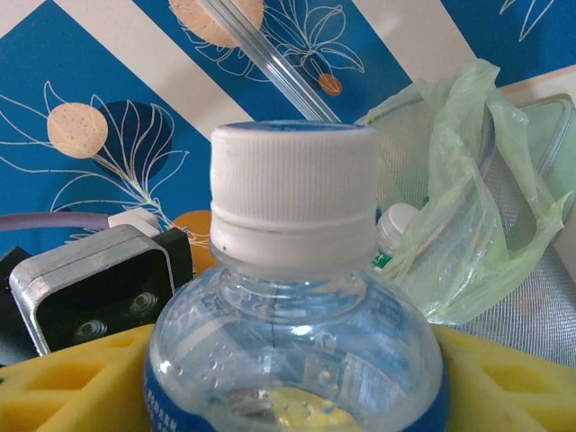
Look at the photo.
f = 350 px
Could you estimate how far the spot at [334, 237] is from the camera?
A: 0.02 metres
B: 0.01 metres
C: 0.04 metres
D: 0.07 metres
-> D
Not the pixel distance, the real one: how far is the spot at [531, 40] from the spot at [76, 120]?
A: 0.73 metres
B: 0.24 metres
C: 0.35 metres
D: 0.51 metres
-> A
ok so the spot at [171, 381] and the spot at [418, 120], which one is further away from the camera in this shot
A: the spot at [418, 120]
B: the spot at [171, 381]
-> A
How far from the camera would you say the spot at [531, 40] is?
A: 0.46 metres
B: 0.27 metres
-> A
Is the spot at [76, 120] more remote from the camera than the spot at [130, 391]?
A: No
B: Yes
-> B
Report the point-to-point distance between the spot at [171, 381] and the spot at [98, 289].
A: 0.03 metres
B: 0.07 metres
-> B
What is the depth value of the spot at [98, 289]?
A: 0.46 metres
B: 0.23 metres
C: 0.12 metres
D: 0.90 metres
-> C
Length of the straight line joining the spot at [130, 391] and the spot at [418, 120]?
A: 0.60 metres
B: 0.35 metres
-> B
